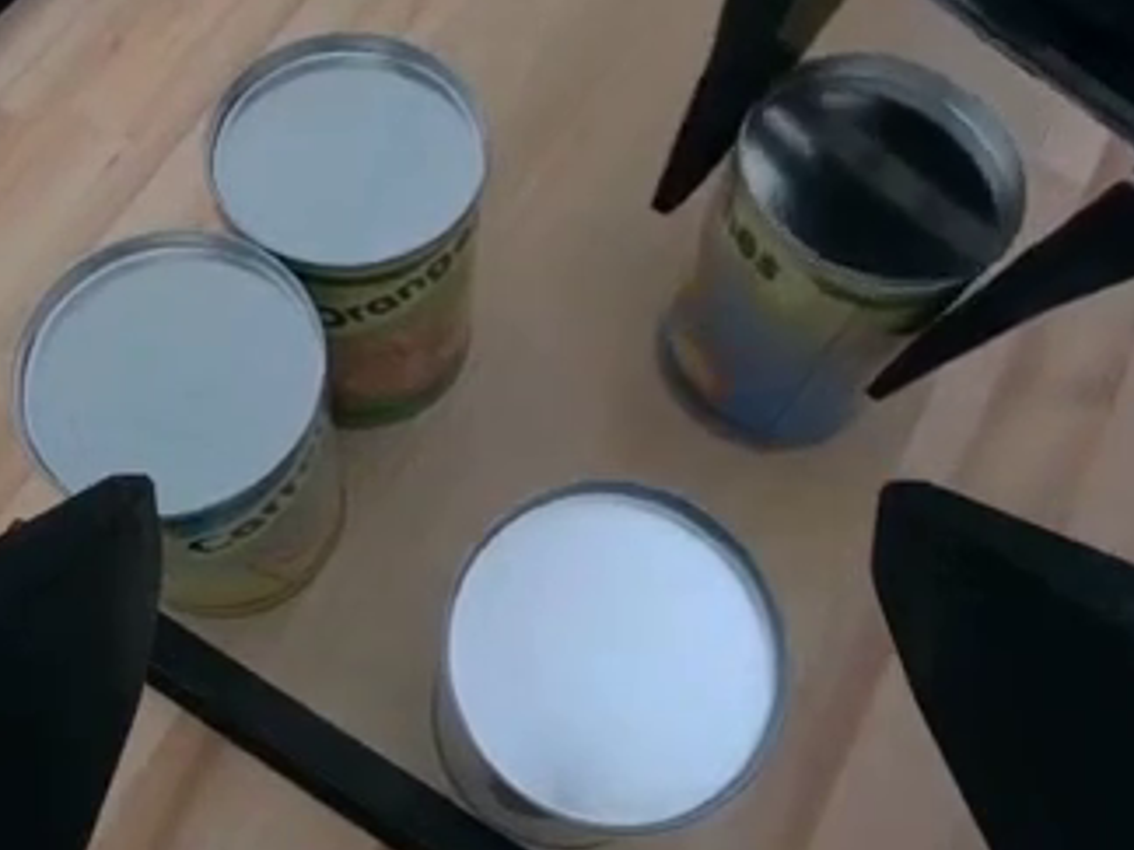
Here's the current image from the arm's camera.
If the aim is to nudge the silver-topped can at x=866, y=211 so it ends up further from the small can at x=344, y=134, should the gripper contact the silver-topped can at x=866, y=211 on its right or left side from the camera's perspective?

left

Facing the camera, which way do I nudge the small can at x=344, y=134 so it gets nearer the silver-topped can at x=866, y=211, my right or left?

left

